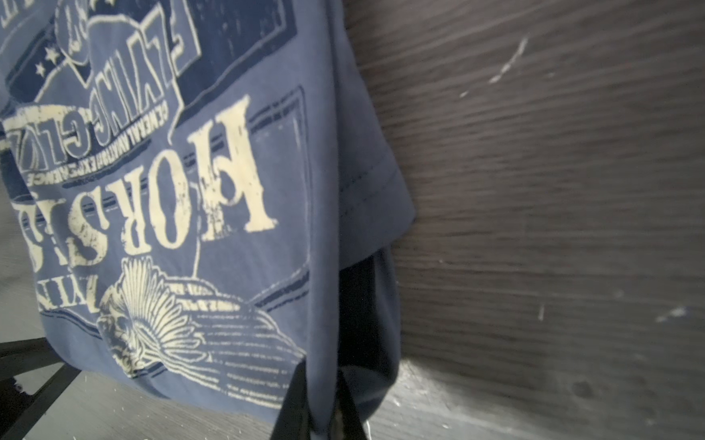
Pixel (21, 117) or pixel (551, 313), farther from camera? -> Checking pixel (21, 117) against pixel (551, 313), the farther from the camera turns out to be pixel (21, 117).
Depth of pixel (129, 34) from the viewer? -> Along the camera's viewing axis, pixel (129, 34) is 4.2 inches out.
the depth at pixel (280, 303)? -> The camera sees pixel (280, 303) at a depth of 4.0 inches.
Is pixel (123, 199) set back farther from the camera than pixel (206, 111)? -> Yes.
